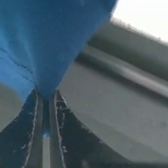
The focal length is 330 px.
**Let me know whether the surface at (165, 11) is farther from the camera than 9 cm. Yes or no?**
yes

**What depth does the camera see the surface at (117, 124) at? [cm] Just the number.**
23.1

**distance camera the surface at (166, 71)
[cm] Just the number.**
20.1

